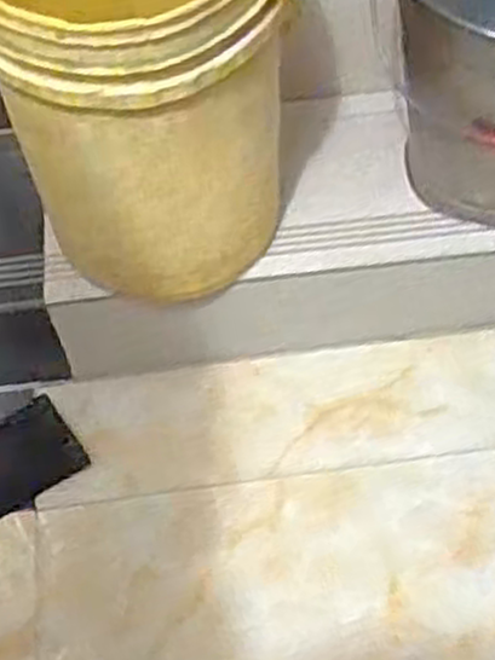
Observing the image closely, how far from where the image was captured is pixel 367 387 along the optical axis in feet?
3.745

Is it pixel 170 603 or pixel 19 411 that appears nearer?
pixel 170 603

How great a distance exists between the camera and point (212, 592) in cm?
100.3

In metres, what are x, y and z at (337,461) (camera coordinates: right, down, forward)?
(0.105, 0.154, 1.085)

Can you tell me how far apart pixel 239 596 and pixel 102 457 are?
0.240 m

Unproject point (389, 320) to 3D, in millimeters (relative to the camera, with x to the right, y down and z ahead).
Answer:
(177, -10, 1174)

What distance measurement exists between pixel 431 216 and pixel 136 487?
462 millimetres

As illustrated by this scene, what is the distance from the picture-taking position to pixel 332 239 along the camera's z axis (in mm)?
1115

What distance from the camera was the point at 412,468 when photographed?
1.076 meters

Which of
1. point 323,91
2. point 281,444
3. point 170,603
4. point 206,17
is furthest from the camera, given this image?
point 323,91

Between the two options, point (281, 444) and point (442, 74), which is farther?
point (281, 444)

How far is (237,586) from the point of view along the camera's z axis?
100.6 centimetres

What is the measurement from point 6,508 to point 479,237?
633 millimetres

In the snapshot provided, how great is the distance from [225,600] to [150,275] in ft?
1.177

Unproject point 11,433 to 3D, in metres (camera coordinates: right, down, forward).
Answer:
(-0.280, 0.124, 1.115)

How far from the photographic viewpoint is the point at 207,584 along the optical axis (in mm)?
1008

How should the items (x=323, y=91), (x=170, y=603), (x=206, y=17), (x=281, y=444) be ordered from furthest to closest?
(x=323, y=91) > (x=281, y=444) > (x=170, y=603) > (x=206, y=17)

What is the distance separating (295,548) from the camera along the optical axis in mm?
1028

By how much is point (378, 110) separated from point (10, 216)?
19.54 inches

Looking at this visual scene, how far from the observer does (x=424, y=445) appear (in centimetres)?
109.1

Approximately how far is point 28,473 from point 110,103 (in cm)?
48.5

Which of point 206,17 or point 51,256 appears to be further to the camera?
point 51,256

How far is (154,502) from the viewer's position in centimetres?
106.8
